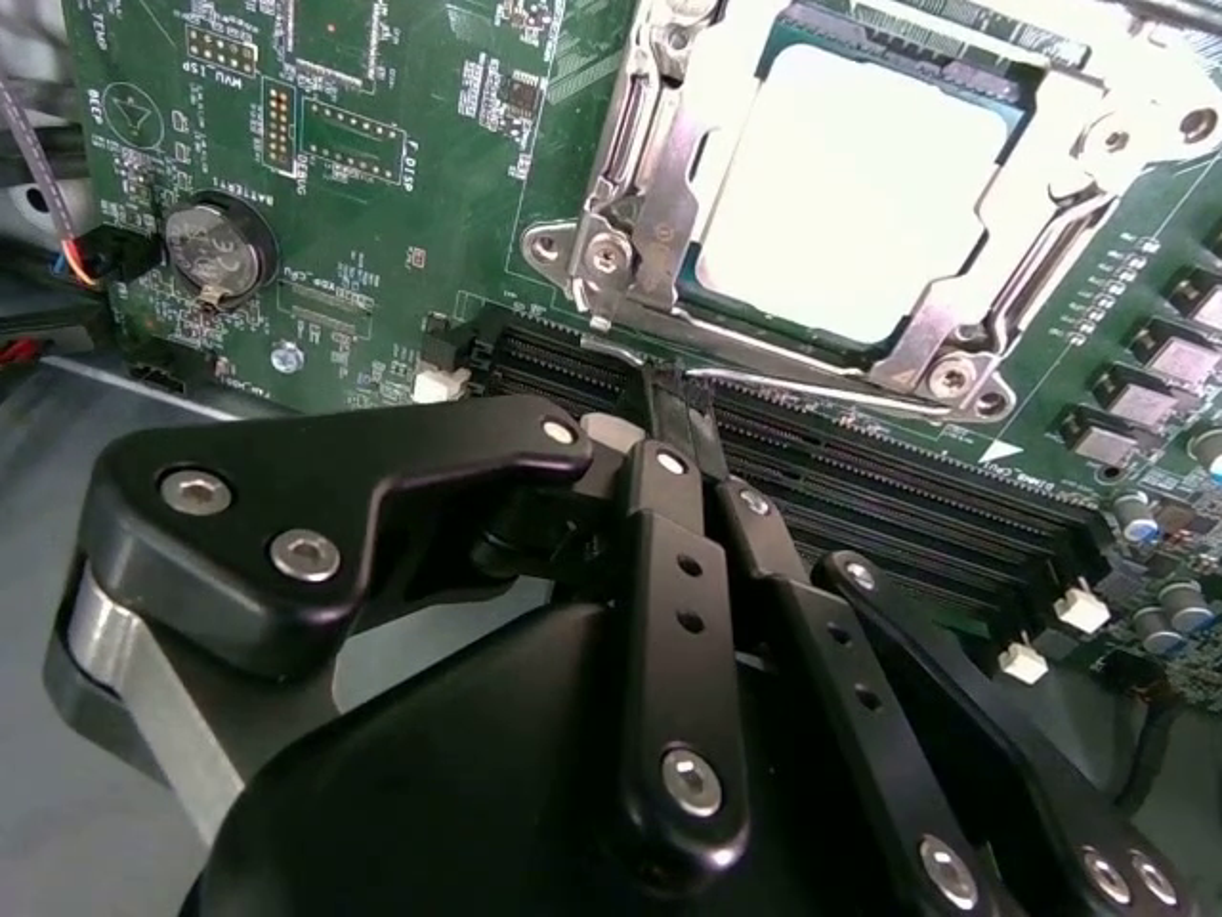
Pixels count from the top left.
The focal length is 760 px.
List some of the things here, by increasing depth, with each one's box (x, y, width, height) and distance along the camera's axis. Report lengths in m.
- silver processor chip: [697, 46, 311, 298], 0.124 m
- green motherboard: [65, 0, 1157, 602], 0.142 m
- silver cylindrical capacitor: [1188, 428, 34, 55], 0.146 m
- silver cylindrical capacitor: [1111, 491, 48, 53], 0.154 m
- black wire connector: [76, 224, 88, 59], 0.155 m
- silver cylindrical capacitor: [1159, 583, 55, 51], 0.166 m
- silver cylindrical capacitor: [1132, 606, 54, 49], 0.174 m

